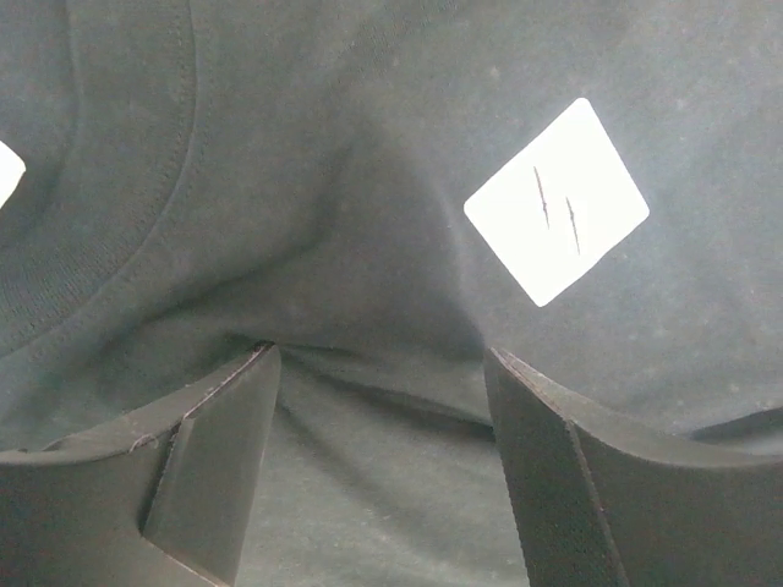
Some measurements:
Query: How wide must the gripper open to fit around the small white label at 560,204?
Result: 4.9 cm
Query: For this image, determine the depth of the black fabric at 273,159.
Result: 13.2 cm
